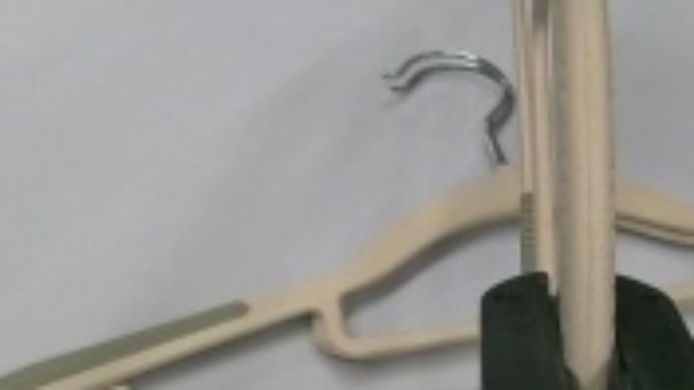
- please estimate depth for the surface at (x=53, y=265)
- 0.318 meters.
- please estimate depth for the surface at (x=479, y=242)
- 0.314 meters.
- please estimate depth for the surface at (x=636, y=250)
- 0.306 meters.
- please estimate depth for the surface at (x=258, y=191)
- 0.339 meters.
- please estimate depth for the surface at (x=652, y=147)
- 0.346 meters.
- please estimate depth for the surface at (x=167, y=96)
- 0.382 meters.
